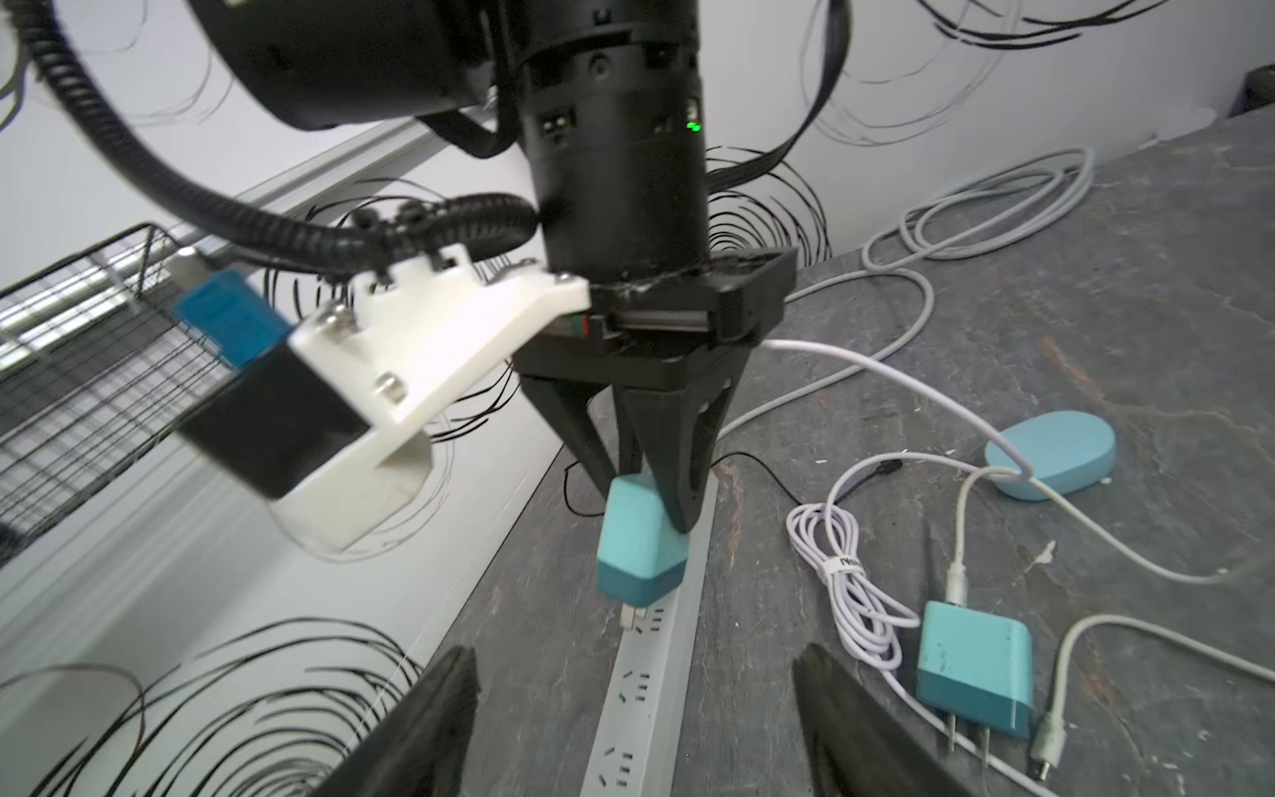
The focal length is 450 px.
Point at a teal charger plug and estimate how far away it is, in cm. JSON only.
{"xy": [976, 649], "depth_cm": 20.6}
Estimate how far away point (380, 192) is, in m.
0.55
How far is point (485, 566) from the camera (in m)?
0.58
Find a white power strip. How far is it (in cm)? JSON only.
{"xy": [639, 726], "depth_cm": 27.1}
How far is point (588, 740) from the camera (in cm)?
31.8
